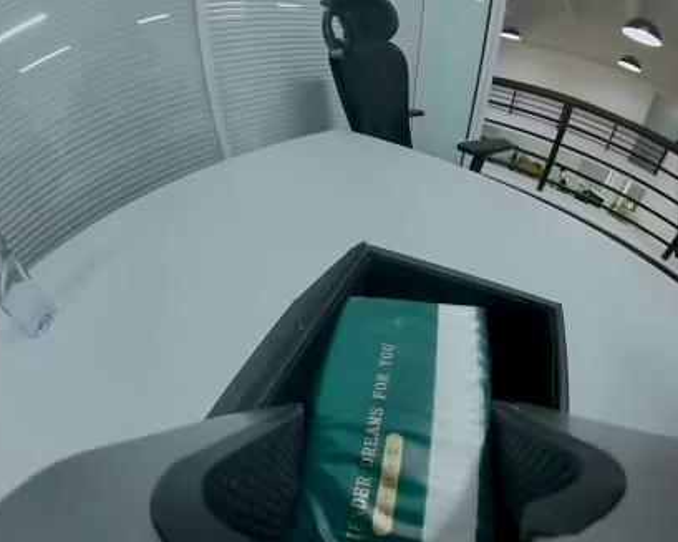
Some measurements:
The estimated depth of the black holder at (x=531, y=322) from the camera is 10.9 cm.
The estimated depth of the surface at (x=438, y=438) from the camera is 6.5 cm.
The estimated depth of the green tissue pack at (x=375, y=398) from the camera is 8.0 cm.
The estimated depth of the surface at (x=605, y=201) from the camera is 174.6 cm.
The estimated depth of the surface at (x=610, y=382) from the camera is 12.4 cm.
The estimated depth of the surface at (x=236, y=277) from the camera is 27.6 cm.
